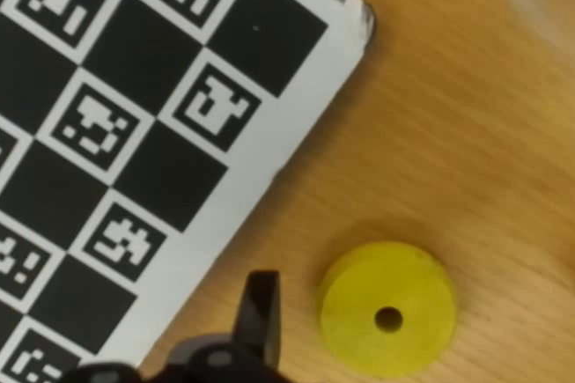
How far back from the lens is the token? Reply in plain English.

Roughly 170 millimeters.

open gripper how much for the token? Reply in plain English.

My estimate is 35 millimeters.

